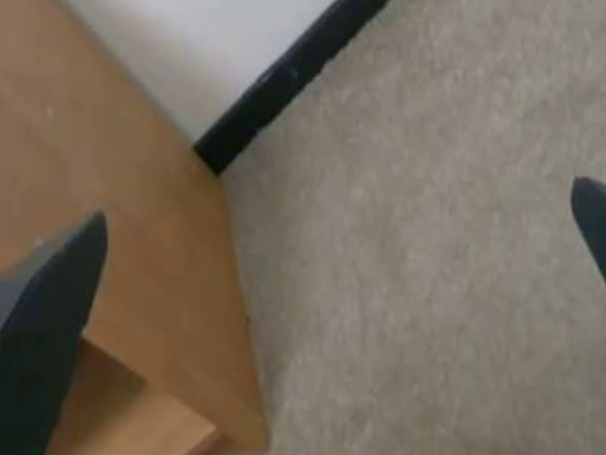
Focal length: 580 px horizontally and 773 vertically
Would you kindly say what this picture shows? It shows a gripper's dark fingertips over a beige carpet, next to brown wooden furniture and a white wall with black trim.
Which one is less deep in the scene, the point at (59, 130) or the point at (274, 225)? point at (59, 130)
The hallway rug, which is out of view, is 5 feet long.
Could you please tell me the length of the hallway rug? The hallway rug is 5 feet long.
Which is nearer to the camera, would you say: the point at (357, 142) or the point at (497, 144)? point at (497, 144)
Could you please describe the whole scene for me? The view looks down at a beige carpeted floor beside a piece of brown wooden furniture on the left. A white wall with a black baseboard meets the floor at the top. Dark, pointed gripper fingers reach in from the left and right edges.
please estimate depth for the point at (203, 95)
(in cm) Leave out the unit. 74.9
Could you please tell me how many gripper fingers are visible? There are two gripper fingers visible.
